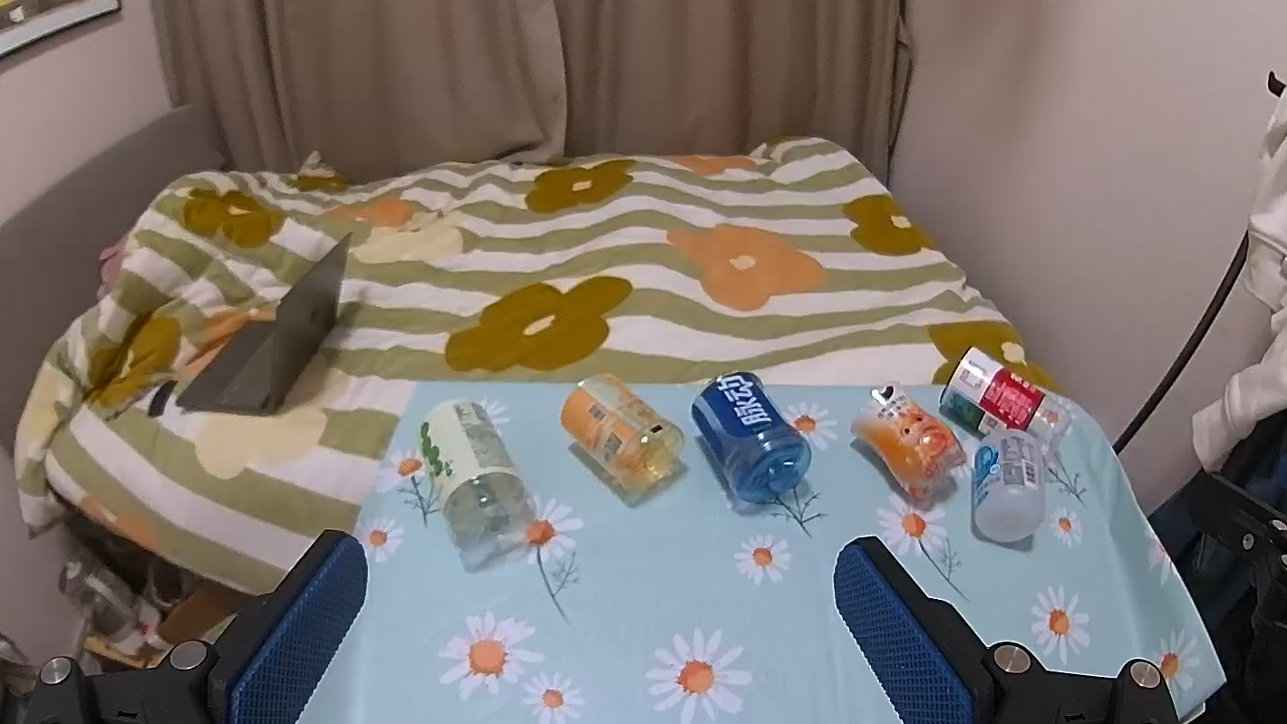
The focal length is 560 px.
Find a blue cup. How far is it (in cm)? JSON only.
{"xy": [750, 435], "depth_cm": 38.2}
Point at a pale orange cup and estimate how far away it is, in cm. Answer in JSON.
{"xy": [622, 435], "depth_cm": 39.3}
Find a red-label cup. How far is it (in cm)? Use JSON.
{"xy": [1002, 402], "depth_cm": 40.0}
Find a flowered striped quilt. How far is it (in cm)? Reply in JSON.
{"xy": [608, 257], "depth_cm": 97.9}
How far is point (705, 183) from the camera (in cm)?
127.4
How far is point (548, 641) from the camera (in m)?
0.331
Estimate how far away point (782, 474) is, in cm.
39.2
